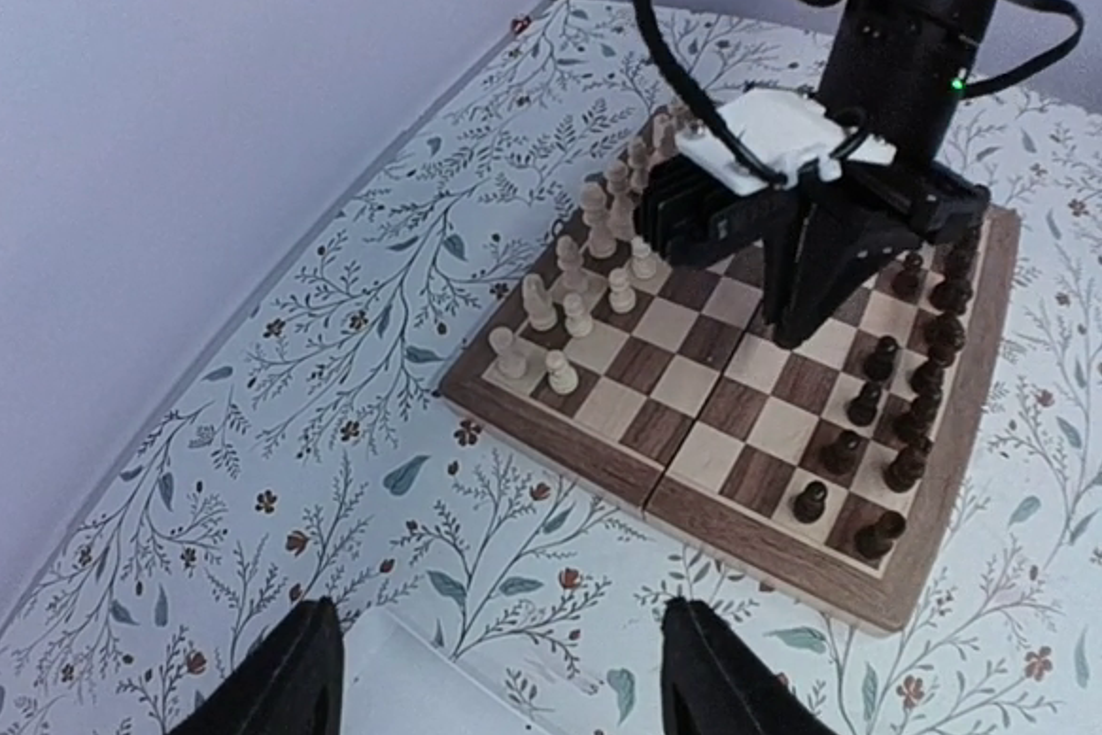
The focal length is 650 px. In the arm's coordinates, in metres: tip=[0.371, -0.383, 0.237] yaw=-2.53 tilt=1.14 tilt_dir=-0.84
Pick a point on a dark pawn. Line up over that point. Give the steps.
Dark pawn: pixel (872, 541)
Going straight down, the gripper lands at: (621, 703)
Gap right in the picture ~ 0.124 m
Gap up in the picture ~ 0.053 m
Picture right, in the arm's axes = (cos(yaw), sin(yaw)) = (cos(-2.53), sin(-2.53)) = (-0.819, -0.574)
Picture up, in the arm's axes = (-sin(yaw), cos(yaw)) = (0.574, -0.819)
Move = gap right * picture right + gap up * picture up = 0.124 * (-0.819, -0.574) + 0.053 * (0.574, -0.819) = (-0.071, -0.115) m
Goal = tip + move = (0.371, -0.383) + (-0.071, -0.115) = (0.300, -0.498) m
Length of the move = sqrt((-0.071)**2 + (-0.115)**2) = 0.135 m
Lined up to begin with (within 0.02 m)? 0.135 >= 0.02, so no
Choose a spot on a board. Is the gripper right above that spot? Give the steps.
Board: pixel (700, 424)
Going straight down, the gripper lands at: (621, 703)
Gap right in the picture ~ 0.054 m
Gap up in the picture ~ 0.134 m
Picture right, in the arm's axes = (cos(yaw), sin(yaw)) = (cos(-2.53), sin(-2.53)) = (-0.819, -0.574)
Picture up, in the arm's axes = (-sin(yaw), cos(yaw)) = (0.574, -0.819)
Move = gap right * picture right + gap up * picture up = 0.054 * (-0.819, -0.574) + 0.134 * (0.574, -0.819) = (0.033, -0.141) m
Goal = tip + move = (0.371, -0.383) + (0.033, -0.141) = (0.404, -0.524) m
Length of the move = sqrt(0.033**2 + (-0.141)**2) = 0.145 m
Lined up (within 0.02 m)? 0.145 >= 0.02, so no
